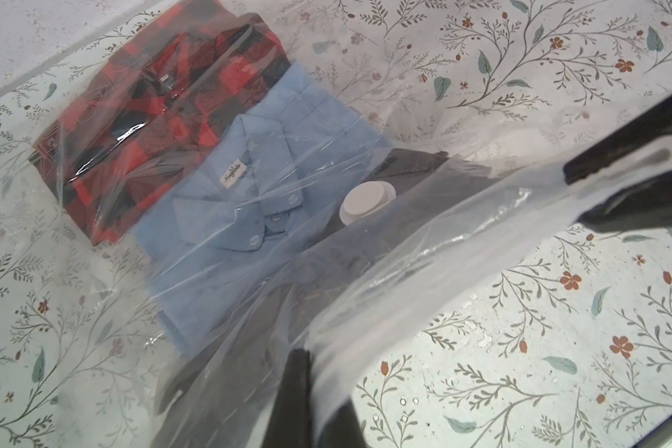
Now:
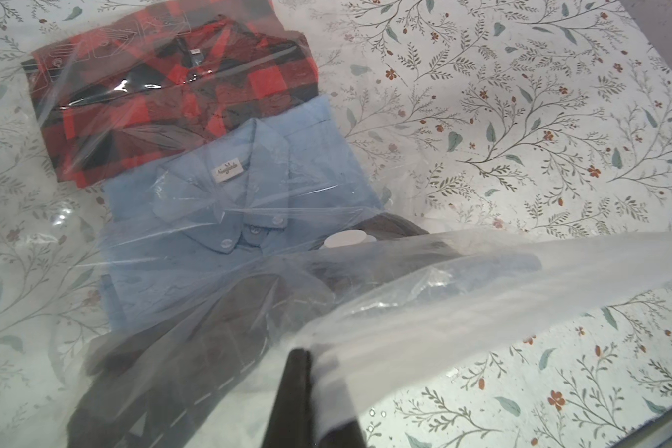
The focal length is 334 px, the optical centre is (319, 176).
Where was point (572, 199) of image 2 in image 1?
[601, 107]
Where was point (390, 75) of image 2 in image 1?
[356, 39]
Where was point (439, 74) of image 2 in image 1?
[411, 19]
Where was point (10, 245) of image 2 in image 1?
[42, 316]
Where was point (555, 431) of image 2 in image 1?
[625, 382]
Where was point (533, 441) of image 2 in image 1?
[600, 398]
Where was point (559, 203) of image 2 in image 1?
[584, 117]
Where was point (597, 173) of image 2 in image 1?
[630, 66]
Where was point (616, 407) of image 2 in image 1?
out of view
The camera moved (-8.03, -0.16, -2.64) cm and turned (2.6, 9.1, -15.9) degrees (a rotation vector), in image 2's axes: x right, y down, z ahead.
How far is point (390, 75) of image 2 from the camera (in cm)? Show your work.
Same point in image 1: (356, 39)
Lens distortion: small, but non-square pixels can throw off triangulation
Estimated depth ≈ 46.6 cm
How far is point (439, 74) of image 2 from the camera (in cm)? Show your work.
Same point in image 1: (411, 19)
Lens distortion: small, but non-square pixels can throw off triangulation
Estimated depth ≈ 47.6 cm
